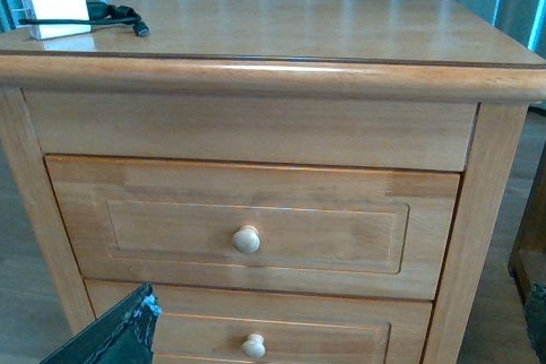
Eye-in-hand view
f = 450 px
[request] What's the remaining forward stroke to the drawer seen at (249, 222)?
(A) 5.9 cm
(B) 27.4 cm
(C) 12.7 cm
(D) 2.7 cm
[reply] (B)
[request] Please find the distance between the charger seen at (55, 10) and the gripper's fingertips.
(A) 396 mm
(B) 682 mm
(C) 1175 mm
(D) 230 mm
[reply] (A)
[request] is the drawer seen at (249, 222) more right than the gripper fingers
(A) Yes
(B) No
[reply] (B)
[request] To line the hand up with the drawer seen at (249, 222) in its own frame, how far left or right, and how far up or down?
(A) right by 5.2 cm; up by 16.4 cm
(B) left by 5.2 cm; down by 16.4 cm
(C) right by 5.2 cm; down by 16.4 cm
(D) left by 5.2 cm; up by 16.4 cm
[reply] (B)
